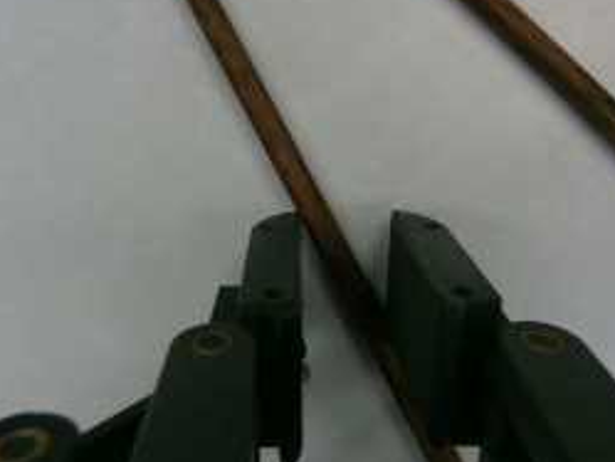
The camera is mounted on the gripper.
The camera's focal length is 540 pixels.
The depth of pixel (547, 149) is 10.7 cm.
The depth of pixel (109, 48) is 10.3 cm.
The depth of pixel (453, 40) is 10.4 cm.
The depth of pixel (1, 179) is 10.5 cm.
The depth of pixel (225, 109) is 10.5 cm.
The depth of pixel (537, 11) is 10.4 cm.
